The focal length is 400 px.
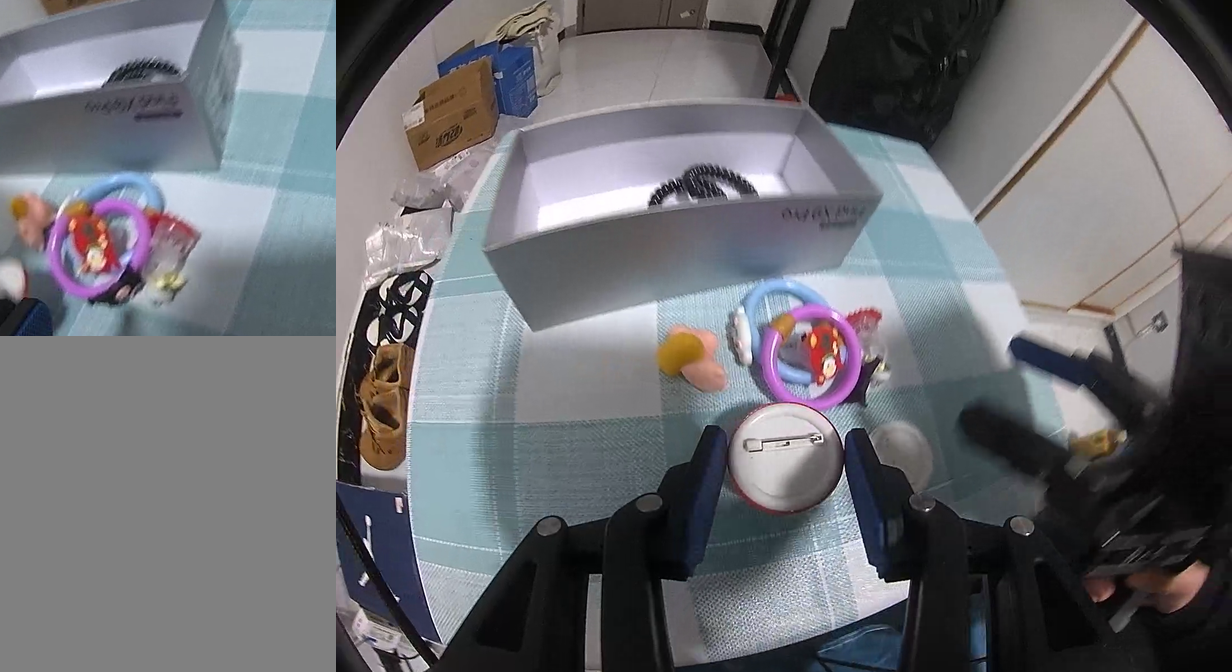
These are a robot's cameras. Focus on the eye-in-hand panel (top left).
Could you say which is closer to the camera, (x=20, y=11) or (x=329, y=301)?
(x=329, y=301)

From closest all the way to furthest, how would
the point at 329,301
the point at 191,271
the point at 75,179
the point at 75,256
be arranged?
the point at 329,301 → the point at 191,271 → the point at 75,256 → the point at 75,179

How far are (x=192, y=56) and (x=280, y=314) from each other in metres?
0.117

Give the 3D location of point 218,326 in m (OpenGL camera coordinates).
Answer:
(0.020, -0.065, -0.154)

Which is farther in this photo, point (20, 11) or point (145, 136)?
point (20, 11)

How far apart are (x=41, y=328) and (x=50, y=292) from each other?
0.329 feet

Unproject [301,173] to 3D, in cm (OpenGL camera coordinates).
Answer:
(6.6, -0.2, -19.0)

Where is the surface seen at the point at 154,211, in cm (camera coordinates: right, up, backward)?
(-0.6, -2.1, -19.2)

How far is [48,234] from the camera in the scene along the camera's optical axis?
0.717 ft

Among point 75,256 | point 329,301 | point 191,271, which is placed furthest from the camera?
point 75,256

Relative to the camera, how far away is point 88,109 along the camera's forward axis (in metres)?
0.194

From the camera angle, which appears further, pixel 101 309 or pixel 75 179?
pixel 75 179

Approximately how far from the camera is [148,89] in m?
0.175

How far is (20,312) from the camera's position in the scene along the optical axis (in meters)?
0.097

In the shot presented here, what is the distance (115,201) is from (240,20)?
19.6 cm

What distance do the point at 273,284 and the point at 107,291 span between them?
0.072m

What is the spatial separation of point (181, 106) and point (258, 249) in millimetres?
73

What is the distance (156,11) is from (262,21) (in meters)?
0.096

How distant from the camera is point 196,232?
0.618 ft

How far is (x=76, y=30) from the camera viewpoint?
27.3 cm

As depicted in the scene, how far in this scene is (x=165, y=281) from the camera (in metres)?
0.167

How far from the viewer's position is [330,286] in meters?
0.148

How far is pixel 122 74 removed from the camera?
26.8cm
